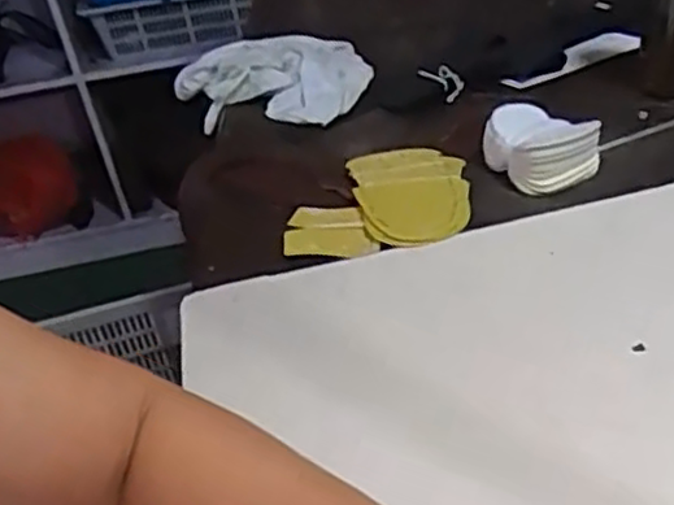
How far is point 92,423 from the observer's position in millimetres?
328

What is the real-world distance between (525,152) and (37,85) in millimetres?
1845

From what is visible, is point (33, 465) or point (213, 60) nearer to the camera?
point (33, 465)

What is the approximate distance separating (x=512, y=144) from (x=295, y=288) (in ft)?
0.821

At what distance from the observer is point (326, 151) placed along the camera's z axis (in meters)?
0.915

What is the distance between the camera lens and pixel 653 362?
525mm

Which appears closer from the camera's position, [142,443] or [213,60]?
[142,443]

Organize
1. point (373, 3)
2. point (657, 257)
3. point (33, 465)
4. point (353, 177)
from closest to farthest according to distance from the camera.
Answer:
point (33, 465) → point (657, 257) → point (353, 177) → point (373, 3)

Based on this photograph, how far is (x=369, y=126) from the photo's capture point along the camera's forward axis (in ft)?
3.065

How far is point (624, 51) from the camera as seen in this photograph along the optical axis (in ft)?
3.442

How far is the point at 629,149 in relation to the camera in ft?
2.693

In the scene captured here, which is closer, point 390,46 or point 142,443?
point 142,443

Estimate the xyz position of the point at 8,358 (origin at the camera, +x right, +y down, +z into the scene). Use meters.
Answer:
(-0.122, 0.041, 0.316)

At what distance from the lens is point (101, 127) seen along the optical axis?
7.609 ft

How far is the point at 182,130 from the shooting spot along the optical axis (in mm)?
2281

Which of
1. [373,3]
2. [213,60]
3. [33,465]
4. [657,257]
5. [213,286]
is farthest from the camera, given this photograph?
[373,3]

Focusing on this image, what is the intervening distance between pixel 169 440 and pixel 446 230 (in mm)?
410

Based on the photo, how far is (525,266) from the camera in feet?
2.113

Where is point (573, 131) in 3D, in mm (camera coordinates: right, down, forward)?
(219, -110, 759)

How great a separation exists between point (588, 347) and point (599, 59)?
0.610 metres

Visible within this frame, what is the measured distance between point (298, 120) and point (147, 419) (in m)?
0.677

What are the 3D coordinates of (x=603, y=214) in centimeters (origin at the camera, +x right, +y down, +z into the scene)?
(22.8, -3.2, 69.3)

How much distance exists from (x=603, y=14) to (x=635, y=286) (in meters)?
0.661
